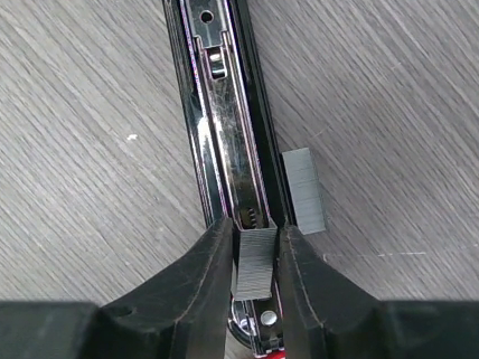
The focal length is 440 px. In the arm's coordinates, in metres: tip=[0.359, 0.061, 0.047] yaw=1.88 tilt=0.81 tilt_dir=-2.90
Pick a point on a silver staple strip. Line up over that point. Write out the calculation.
Silver staple strip: pixel (301, 175)
Going straight down, the gripper lands at: (254, 232)
Gap right in the picture ≈ 0.022 m
Gap up in the picture ≈ 0.018 m
Picture right, in the arm's axes = (cos(yaw), sin(yaw)) = (cos(1.88), sin(1.88)) = (-0.304, 0.953)
Picture up, in the arm's axes = (-sin(yaw), cos(yaw)) = (-0.953, -0.304)
Move = gap right × picture right + gap up × picture up = 0.022 × (-0.304, 0.953) + 0.018 × (-0.953, -0.304) = (-0.024, 0.015) m
Target = tip + move = (0.359, 0.061) + (-0.024, 0.015) = (0.335, 0.076) m
Length of the move = √((-0.024)² + 0.015²) = 0.028 m
Lined up already (within 0.02 m)? 0.028 ≥ 0.02, so no
